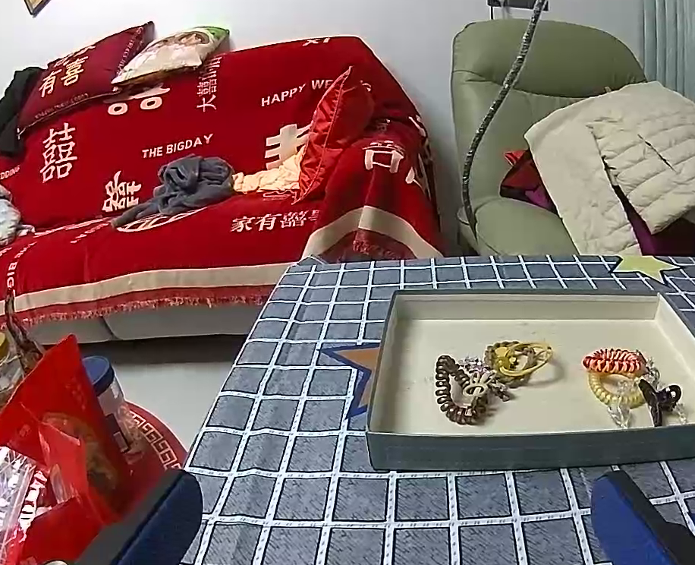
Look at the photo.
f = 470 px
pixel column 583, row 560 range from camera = 0.7 feet
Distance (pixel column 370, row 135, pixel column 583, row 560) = 4.3 feet
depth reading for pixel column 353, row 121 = 4.2 feet
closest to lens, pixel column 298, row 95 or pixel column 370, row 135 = pixel column 370, row 135
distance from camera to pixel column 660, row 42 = 4.6 feet
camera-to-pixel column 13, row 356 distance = 2.0 feet
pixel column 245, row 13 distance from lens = 5.8 feet
